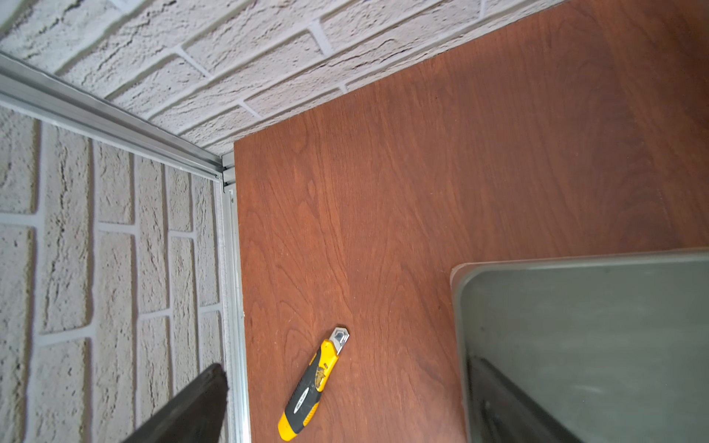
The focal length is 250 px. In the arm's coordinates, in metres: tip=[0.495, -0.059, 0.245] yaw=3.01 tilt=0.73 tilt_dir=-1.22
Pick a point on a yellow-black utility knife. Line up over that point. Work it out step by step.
Yellow-black utility knife: at (312, 387)
Spot straight below the gripper: (421, 300)
Error right in the image: about -0.143 m
Error up in the image: about -0.108 m
Image right, in the arm's axes = (cos(yaw), sin(yaw)) = (cos(3.01), sin(3.01)) = (-0.991, 0.131)
Image up, in the arm's axes = (-sin(yaw), cos(yaw)) = (-0.131, -0.991)
Move = error right * image right + error up * image up = -0.143 * (-0.991, 0.131) + (-0.108) * (-0.131, -0.991) = (0.156, 0.088) m
Target = tip + move = (0.495, -0.059) + (0.156, 0.088) = (0.651, 0.029) m
Length of the move = sqrt(0.156^2 + 0.088^2) = 0.179 m
Lined up already (within 0.02 m)? 0.179 >= 0.02, so no
